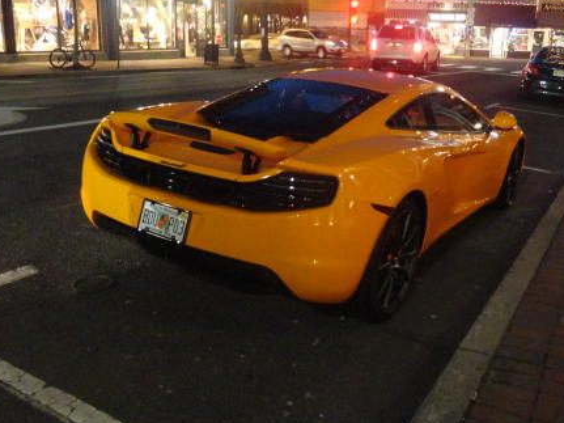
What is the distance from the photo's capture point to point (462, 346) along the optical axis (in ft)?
11.2

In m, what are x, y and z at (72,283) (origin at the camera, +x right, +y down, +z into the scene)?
(-1.34, 0.46, 4.06)

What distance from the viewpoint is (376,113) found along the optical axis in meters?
4.04

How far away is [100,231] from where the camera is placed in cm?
497

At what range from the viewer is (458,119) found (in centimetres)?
488

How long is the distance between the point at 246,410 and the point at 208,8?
103 ft

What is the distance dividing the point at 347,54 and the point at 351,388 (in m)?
36.9

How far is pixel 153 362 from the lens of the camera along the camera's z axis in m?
3.22

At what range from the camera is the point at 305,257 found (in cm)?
316

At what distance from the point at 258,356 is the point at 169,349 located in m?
0.48

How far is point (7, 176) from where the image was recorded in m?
6.34

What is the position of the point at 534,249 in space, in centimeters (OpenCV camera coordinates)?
(203, 31, 483)

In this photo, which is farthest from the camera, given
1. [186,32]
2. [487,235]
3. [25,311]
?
[186,32]

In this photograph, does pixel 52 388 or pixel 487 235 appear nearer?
pixel 52 388

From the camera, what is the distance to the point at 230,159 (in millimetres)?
3467

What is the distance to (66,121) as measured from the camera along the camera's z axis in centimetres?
945

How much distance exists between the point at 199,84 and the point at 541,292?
45.0ft

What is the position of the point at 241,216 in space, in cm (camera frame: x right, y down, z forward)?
(-21, 3, 321)

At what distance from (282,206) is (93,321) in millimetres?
1317

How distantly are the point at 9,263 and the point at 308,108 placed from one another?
2.31 m

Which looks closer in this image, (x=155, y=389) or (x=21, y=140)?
(x=155, y=389)

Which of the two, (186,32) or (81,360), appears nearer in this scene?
(81,360)

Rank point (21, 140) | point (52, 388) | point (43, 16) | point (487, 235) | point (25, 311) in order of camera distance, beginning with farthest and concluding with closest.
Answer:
point (43, 16)
point (21, 140)
point (487, 235)
point (25, 311)
point (52, 388)
